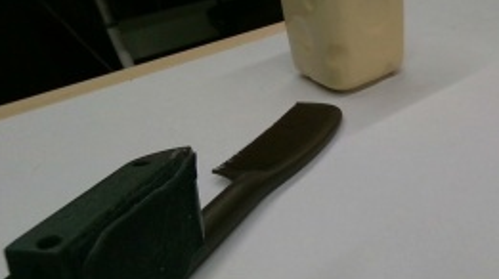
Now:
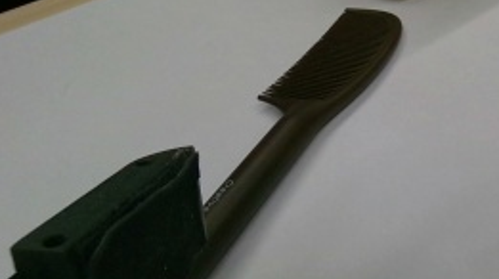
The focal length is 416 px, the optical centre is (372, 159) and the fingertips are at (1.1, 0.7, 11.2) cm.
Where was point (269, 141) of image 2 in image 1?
[217, 203]
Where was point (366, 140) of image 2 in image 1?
[304, 203]
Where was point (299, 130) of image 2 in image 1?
[244, 195]
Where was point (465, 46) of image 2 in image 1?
[395, 129]
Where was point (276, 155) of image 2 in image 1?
[222, 215]
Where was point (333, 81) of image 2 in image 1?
[278, 156]
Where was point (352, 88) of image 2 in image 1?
[295, 161]
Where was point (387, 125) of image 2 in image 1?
[323, 191]
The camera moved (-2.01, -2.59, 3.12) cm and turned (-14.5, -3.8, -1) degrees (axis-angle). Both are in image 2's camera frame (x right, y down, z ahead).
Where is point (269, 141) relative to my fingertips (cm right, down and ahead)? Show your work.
Match in image 1: (217, 203)
Lens distortion: small
Corrected for the turn = (217, 203) rotated by (14.5, 3.8, 1) degrees = (247, 95)
Shift in y = 95 - 141 = -46 px
Pixels from centre = 95 - 159 = -64 px
Depth = (focal length · move down - pixels from centre · move ahead) / shift = (416 · (-2.59) - (-64) · 3.12) / (-46) = (-1077.44 - (-199.68)) / (-46) = -877.76 / (-46) = 19.1 cm
Right of the camera = (x - centre x) · depth / focal length = (269 - 372) · 19.1 / 416 = -4.7 cm
Down from the camera = (y - centre y) · depth / focal length = (141 - 159) · 19.1 / 416 = -0.8 cm
From the fingertips = (right, down, depth) - fingertips = (-4.7, -0.8, 19.1) - (1.1, 0.7, 11.2) = (-5.8, -1.5, 7.9) cm
If I closed now, would that point be between the fingertips? no
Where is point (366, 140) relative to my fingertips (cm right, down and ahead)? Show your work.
Match in image 1: (304, 203)
Lens distortion: small
Corrected for the turn = (304, 203) rotated by (14.5, 3.8, 1) degrees = (332, 96)
Shift in y = 96 - 140 = -44 px
Pixels from centre = 96 - 159 = -63 px
Depth = (focal length · move down - pixels from centre · move ahead) / shift = (416 · (-2.59) - (-63) · 3.12) / (-44) = (-1077.44 - (-196.56)) / (-44) = -880.88 / (-44) = 20.0 cm
Right of the camera = (x - centre x) · depth / focal length = (366 - 372) · 20.0 / 416 = -0.3 cm
Down from the camera = (y - centre y) · depth / focal length = (140 - 159) · 20.0 / 416 = -0.9 cm
From the fingertips = (right, down, depth) - fingertips = (-0.3, -0.9, 20.0) - (1.1, 0.7, 11.2) = (-1.4, -1.6, 8.8) cm
If I closed now, would that point be between the fingertips? no
